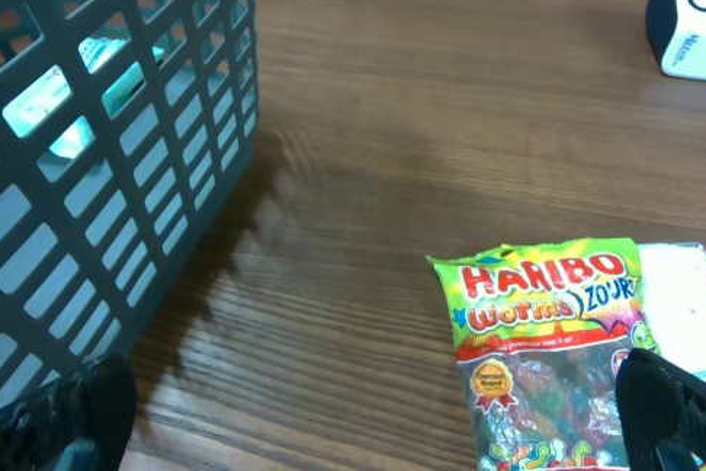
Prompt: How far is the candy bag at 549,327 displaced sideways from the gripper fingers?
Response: 10.3 centimeters to the right

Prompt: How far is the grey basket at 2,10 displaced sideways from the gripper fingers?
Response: 10.7 centimeters to the left

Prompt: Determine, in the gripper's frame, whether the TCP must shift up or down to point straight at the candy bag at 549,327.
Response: down

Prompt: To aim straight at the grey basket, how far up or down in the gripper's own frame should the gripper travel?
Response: 6.5 centimeters up

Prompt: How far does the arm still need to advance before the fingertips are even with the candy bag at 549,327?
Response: roughly 15.2 centimeters

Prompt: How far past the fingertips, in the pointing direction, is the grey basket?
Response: roughly 7.3 centimeters

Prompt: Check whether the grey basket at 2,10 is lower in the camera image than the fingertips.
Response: no

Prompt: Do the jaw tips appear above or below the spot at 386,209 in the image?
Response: below

